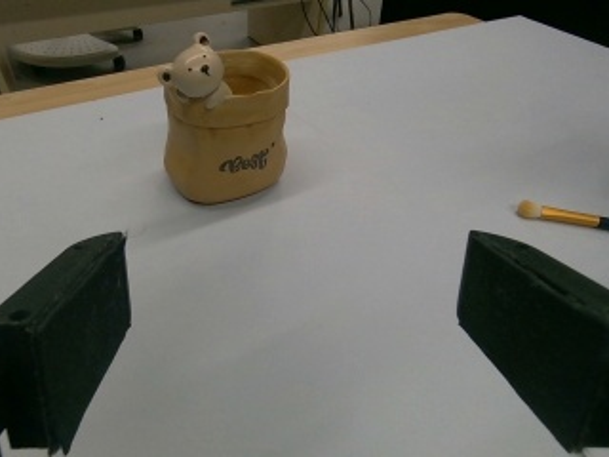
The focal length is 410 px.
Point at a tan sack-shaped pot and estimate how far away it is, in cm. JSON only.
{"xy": [229, 130], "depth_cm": 24.6}
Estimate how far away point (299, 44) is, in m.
0.540
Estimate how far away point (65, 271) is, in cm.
7.8
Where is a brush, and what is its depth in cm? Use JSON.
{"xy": [571, 218], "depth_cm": 27.2}
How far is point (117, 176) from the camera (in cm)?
30.6
